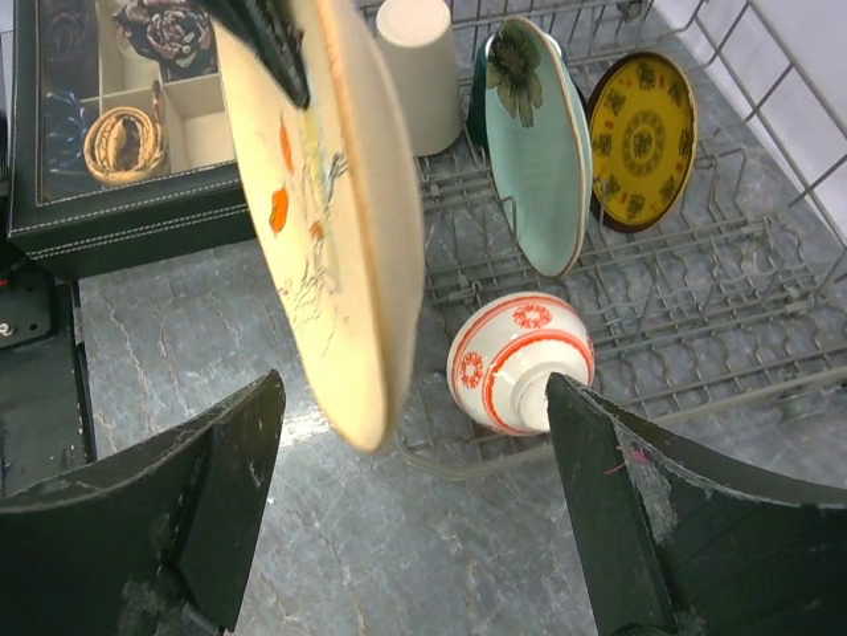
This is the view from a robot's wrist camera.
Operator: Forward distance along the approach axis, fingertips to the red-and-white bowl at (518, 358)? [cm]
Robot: 12.4 centimetres.
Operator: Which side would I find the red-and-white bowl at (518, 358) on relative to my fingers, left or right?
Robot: Right for the red-and-white bowl at (518, 358).
